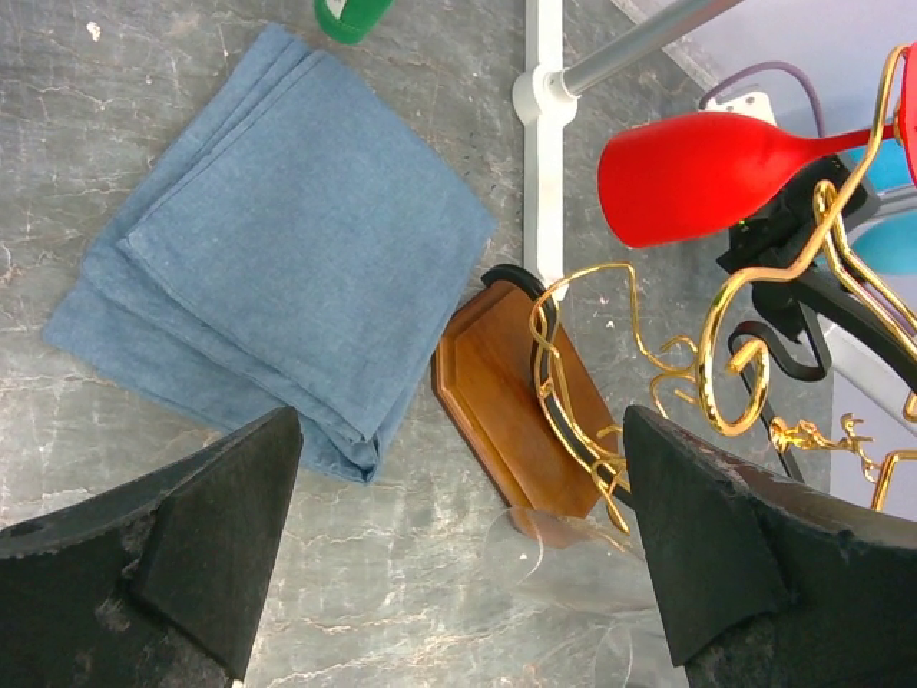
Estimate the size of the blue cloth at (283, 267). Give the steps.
True span ~ 24.8 cm
Edges: (199, 420), (378, 98)
Span in pixels = sqrt((378 - 199)**2 + (420 - 98)**2) = 368 px
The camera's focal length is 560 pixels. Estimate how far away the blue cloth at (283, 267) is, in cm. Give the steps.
Distance from the camera = focal length * true span / span in pixels = 560 * 24.8 / 368 = 37.7 cm
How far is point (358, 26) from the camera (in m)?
0.309
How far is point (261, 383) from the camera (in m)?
0.326
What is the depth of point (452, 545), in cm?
41.8
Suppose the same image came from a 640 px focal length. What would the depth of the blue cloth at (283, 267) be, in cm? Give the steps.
Distance from the camera = focal length * true span / span in pixels = 640 * 24.8 / 368 = 43.1 cm
